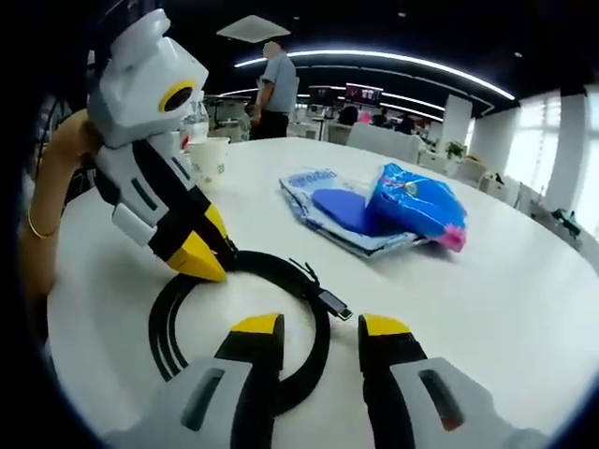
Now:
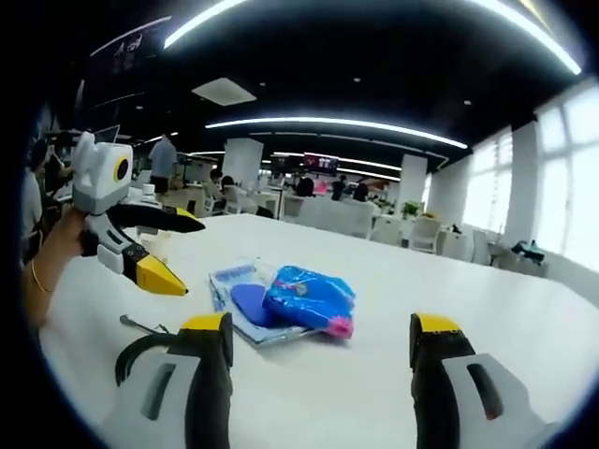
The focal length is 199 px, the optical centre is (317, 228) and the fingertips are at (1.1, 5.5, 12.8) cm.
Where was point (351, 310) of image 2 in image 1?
[464, 219]
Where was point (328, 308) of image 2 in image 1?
[442, 213]
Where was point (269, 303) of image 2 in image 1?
[378, 202]
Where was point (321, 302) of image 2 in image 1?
[434, 206]
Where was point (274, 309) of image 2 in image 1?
[384, 209]
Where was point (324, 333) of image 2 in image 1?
[434, 244]
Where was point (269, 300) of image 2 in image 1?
[379, 198]
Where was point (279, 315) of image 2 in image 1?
[388, 219]
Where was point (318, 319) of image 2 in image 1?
[433, 225]
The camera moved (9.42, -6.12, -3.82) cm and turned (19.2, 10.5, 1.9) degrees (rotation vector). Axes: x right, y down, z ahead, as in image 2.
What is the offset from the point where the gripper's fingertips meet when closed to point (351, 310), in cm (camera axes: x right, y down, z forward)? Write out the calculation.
Same point in image 1: (464, 219)
Lens distortion: too large to triangulate
Estimated depth ≈ 25.8 cm
Right of the camera ≈ 4.8 cm
Down from the camera ≈ 11.5 cm
Offset = (right, down, depth) - fingertips = (4.8, 11.5, 25.8) - (1.1, 5.5, 12.8) = (3.7, 6.0, 13.0) cm
Between the fingers? no
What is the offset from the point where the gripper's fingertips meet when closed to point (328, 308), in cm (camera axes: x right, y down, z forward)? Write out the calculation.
Same point in image 1: (442, 213)
Lens distortion: too large to triangulate
Estimated depth ≈ 26.3 cm
Right of the camera ≈ 1.6 cm
Down from the camera ≈ 11.2 cm
Offset = (right, down, depth) - fingertips = (1.6, 11.2, 26.3) - (1.1, 5.5, 12.8) = (0.5, 5.7, 13.5) cm
Between the fingers? no
